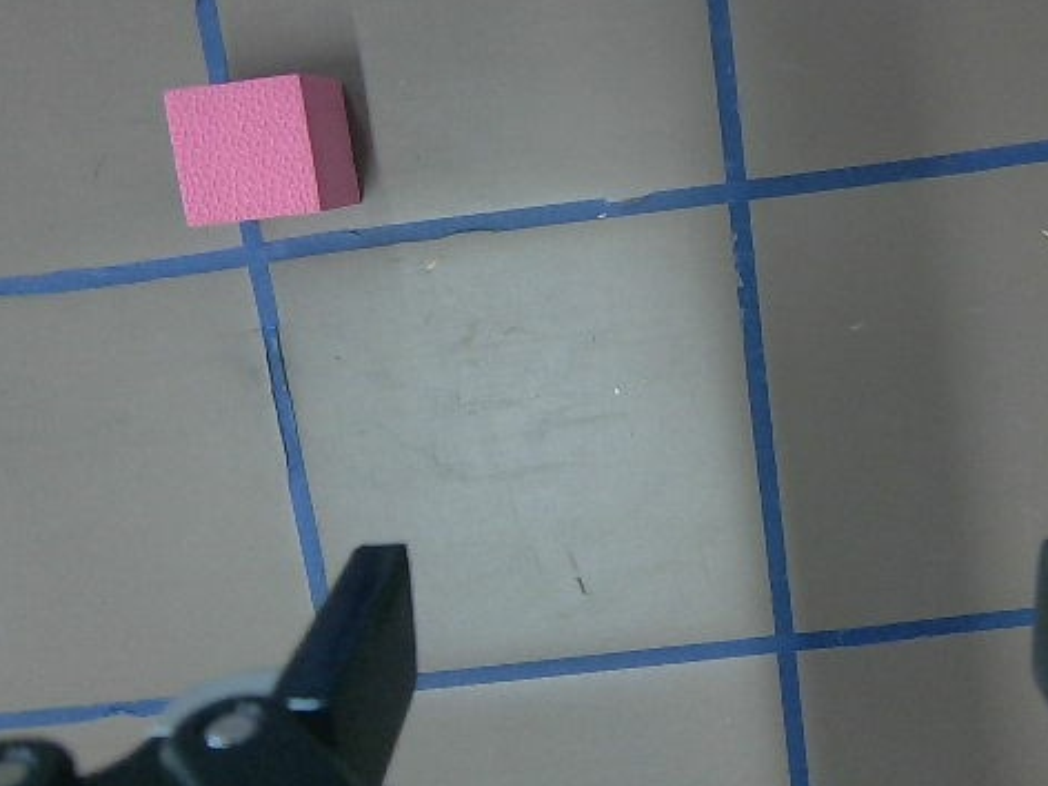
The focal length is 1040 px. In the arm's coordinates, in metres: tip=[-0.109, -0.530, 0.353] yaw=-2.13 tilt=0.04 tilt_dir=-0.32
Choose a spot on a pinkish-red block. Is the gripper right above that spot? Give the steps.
Pinkish-red block: at (263, 152)
Spot straight below the gripper: (696, 264)
Gap right in the picture ≈ -0.185 m
Gap up in the picture ≈ 0.058 m
Picture right, in the arm's axes = (cos(yaw), sin(yaw)) = (cos(-2.13), sin(-2.13)) = (-0.531, -0.848)
Picture up, in the arm's axes = (-sin(yaw), cos(yaw)) = (0.848, -0.531)
Move = gap right × picture right + gap up × picture up = -0.185 × (-0.531, -0.848) + 0.058 × (0.848, -0.531) = (0.147, 0.126) m
Goal = tip + move = (-0.109, -0.530) + (0.147, 0.126) = (0.038, -0.404) m
Distance to move = √(0.147² + 0.126²) = 0.194 m
Lined up (within 0.02 m)? 0.194 ≥ 0.02, so no
